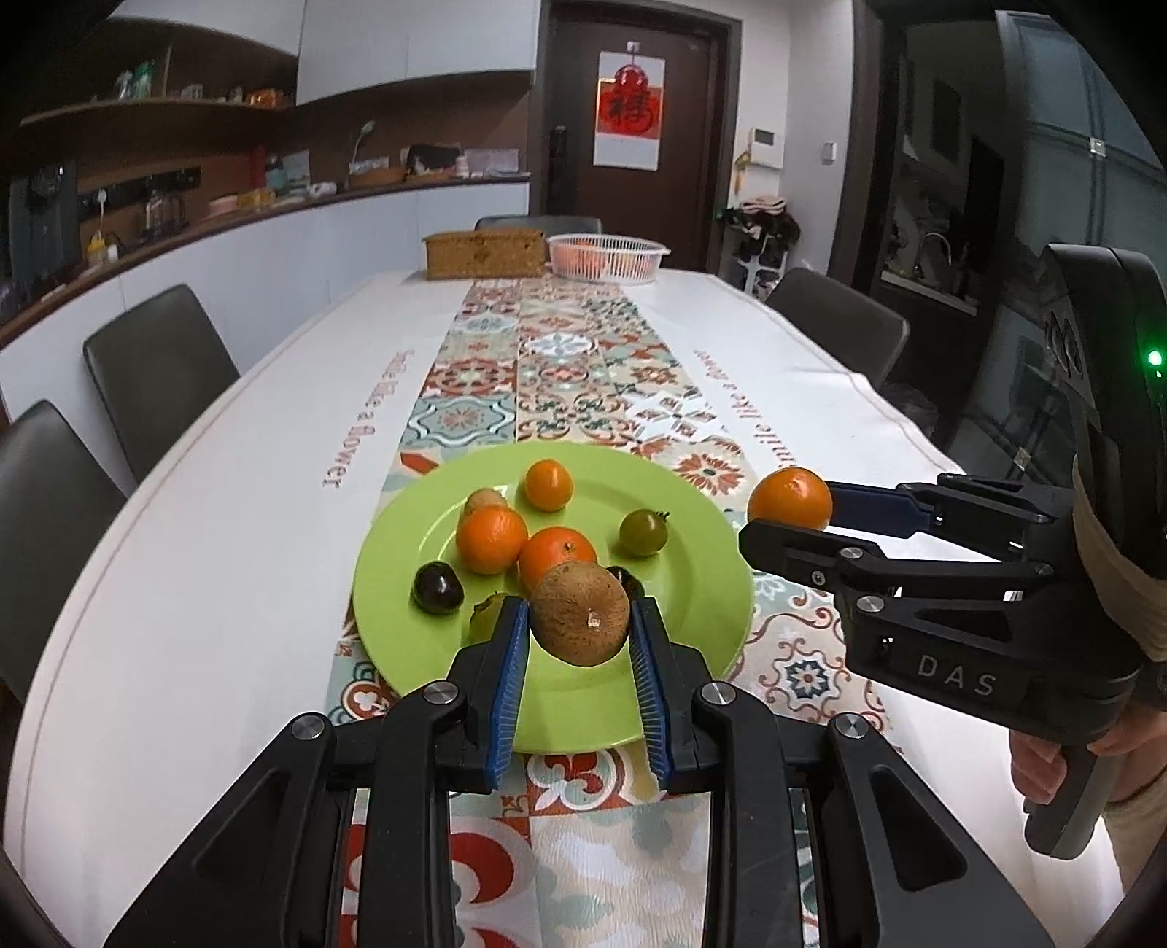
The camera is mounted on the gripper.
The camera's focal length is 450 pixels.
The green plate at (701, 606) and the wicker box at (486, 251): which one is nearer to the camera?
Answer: The green plate.
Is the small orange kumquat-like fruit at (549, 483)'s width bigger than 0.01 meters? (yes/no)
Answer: Yes.
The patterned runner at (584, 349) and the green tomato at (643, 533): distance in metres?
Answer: 0.348 meters.
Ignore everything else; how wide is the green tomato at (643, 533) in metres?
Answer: 0.028 meters.
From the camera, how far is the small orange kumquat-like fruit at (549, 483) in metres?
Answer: 0.276 meters.
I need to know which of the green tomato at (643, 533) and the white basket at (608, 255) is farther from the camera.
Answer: The white basket.
